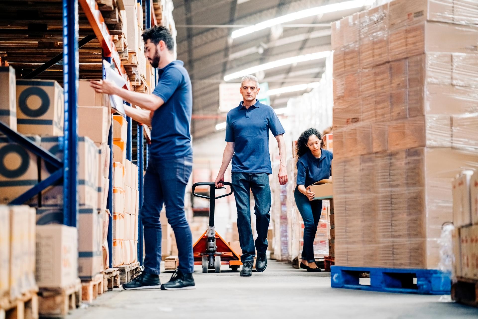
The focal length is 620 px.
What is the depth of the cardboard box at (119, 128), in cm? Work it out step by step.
Edge pixels: (120, 115), (120, 140)
True size ≈ 24.7 cm
Apparent size = 140 - 115 = 25 px
Depth = focal length · true size / apparent size = 620 · 24.7 / 25 = 612.6 cm
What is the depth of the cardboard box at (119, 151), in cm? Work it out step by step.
Edge pixels: (122, 140), (122, 163)
True size ≈ 22.4 cm
Apparent size = 163 - 140 = 23 px
Depth = focal length · true size / apparent size = 620 · 22.4 / 23 = 603.8 cm
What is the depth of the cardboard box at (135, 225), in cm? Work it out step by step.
Edge pixels: (136, 214), (135, 240)
True size ≈ 29.2 cm
Apparent size = √((136 - 135)² + (240 - 214)²) = 26 px
Depth = focal length · true size / apparent size = 620 · 29.2 / 26 = 696.3 cm
